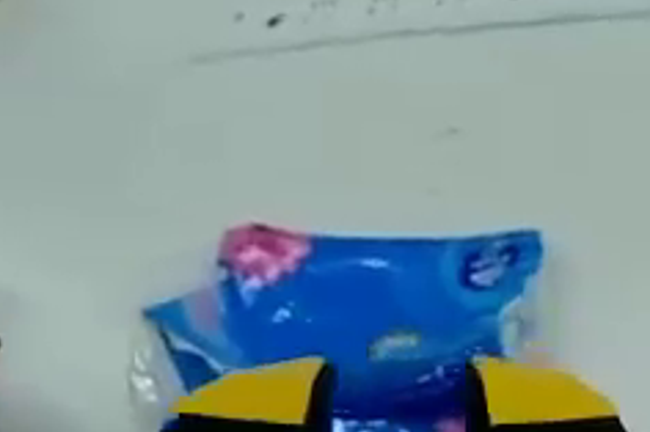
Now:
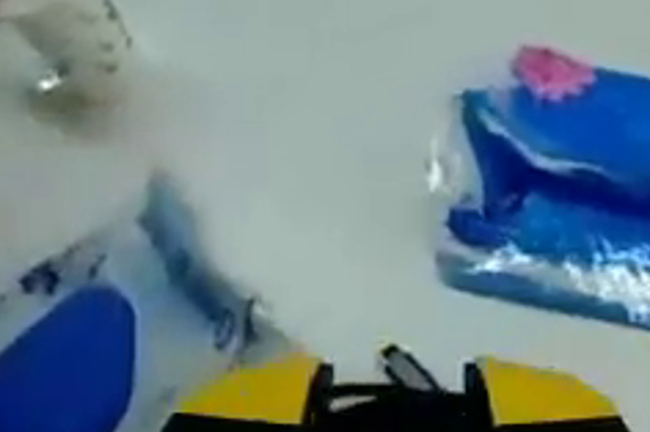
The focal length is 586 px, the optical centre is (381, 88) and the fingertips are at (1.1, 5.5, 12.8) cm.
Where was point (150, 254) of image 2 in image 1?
out of view
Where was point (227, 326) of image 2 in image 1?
out of view
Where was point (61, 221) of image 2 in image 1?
out of view
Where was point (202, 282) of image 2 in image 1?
out of view
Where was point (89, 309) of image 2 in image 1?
out of view
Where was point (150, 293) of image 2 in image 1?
out of view
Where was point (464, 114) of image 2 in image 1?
[158, 331]
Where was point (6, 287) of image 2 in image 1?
out of view
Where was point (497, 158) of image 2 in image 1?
[194, 375]
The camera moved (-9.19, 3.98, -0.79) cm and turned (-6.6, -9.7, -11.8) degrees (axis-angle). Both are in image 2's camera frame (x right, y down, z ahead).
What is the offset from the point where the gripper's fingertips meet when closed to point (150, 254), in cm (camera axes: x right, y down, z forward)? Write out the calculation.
Same point in image 1: out of view, so can't triangulate
Depth by eye ≈ 22.8 cm
Right of the camera ≈ -9.9 cm
Down from the camera ≈ 7.1 cm
From the fingertips = (right, down, depth) − fingertips = (-9.9, 7.1, 22.8) − (1.1, 5.5, 12.8) = (-11.0, 1.6, 10.0) cm
Between the fingers? no
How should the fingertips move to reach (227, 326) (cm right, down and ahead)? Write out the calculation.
Same point in image 1: out of view, so can't triangulate
Depth by eye ≈ 18.5 cm
Right of the camera ≈ -5.3 cm
Down from the camera ≈ 8.2 cm
From the fingertips = (right, down, depth) − fingertips = (-5.3, 8.2, 18.5) − (1.1, 5.5, 12.8) = (-6.4, 2.7, 5.7) cm
Between the fingers? no
